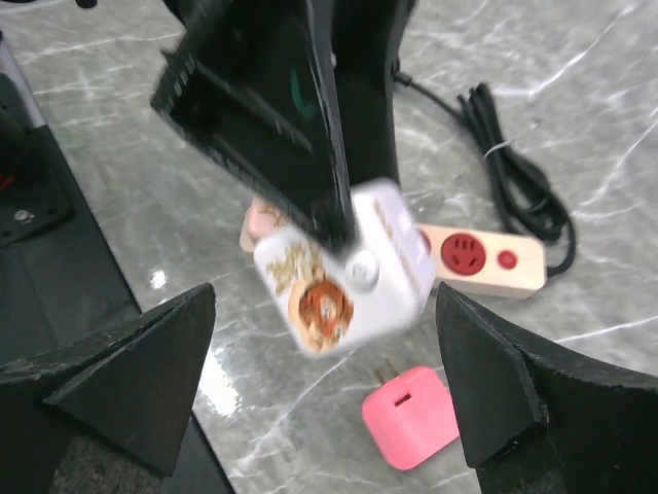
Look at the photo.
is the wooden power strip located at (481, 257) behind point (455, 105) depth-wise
no
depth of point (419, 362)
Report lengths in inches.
Depth: 12.8 in.
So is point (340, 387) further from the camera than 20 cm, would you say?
yes
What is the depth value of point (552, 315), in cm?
About 33.9 cm.
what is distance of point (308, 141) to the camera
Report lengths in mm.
140 mm or so.
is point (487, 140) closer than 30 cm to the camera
no
